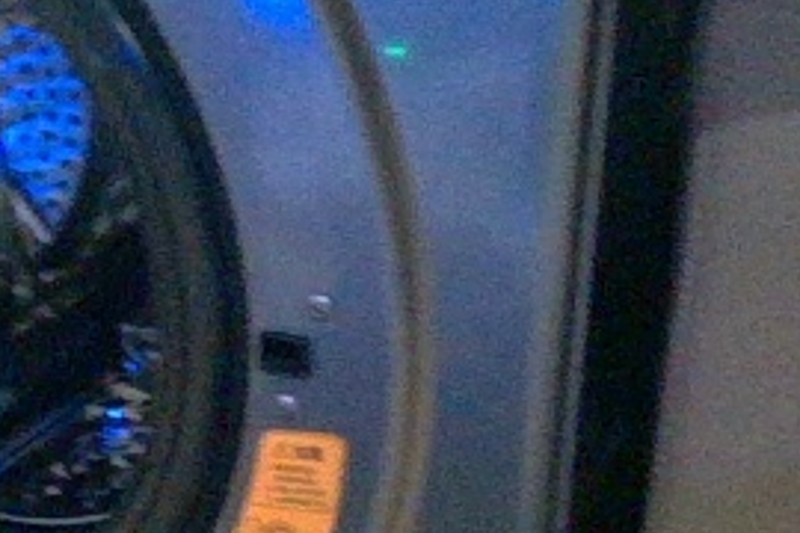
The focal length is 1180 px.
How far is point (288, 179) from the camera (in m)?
0.362
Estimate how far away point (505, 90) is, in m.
0.322
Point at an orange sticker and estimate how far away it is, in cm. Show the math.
Location: (288, 504)
Edges: (246, 497), (339, 515)
Apparent span = √((339 - 246)² + (515 - 497)²) = 95 px
True span ≈ 3.4 cm
Distance from the camera = focal length · true span / apparent span = 1180 · 3.4 / 95 = 42.2 cm
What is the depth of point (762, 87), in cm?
31.5
